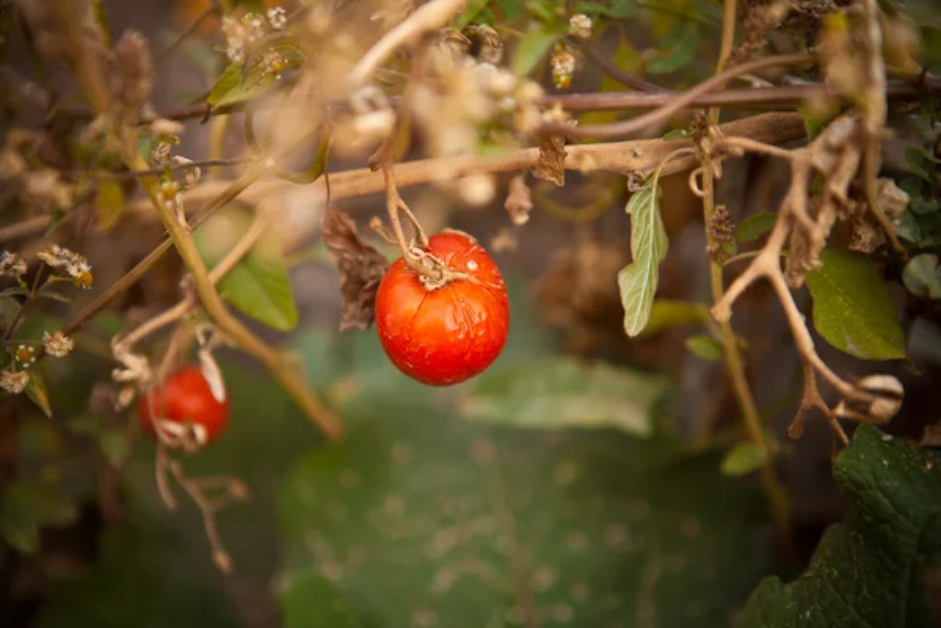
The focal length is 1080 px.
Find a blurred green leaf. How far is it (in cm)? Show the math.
Position in the image: (566, 396)
Edge pixels: (465, 396), (661, 397)
Size in the image = √((661 - 465)² + (397 - 396)²) = 196 px
Actual size ≈ 6.4 cm
Distance = focal length × actual size / size in the image = 1080 × 6.4 / 196 = 35.3 cm
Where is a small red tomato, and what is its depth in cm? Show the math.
Position in the image: (444, 314)
Edge pixels: (414, 379), (477, 244)
Size in the image = √((477 - 414)² + (379 - 244)²) = 149 px
Actual size ≈ 3.1 cm
Distance = focal length × actual size / size in the image = 1080 × 3.1 / 149 = 22.5 cm
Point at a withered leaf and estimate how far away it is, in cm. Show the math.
Position in the image: (353, 269)
Edge pixels: (339, 211), (367, 328)
Size in the image = √((367 - 339)² + (328 - 211)²) = 120 px
Actual size ≈ 2.8 cm
Distance = focal length × actual size / size in the image = 1080 × 2.8 / 120 = 25.2 cm
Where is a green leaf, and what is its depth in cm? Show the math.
Position in the image: (508, 523)
Edge pixels: (283, 504), (762, 542)
Size in the image = √((762 - 283)² + (542 - 504)²) = 481 px
Actual size ≈ 16.2 cm
Distance = focal length × actual size / size in the image = 1080 × 16.2 / 481 = 36.4 cm
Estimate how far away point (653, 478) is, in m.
0.365
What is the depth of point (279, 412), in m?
0.435
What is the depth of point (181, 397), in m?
0.324
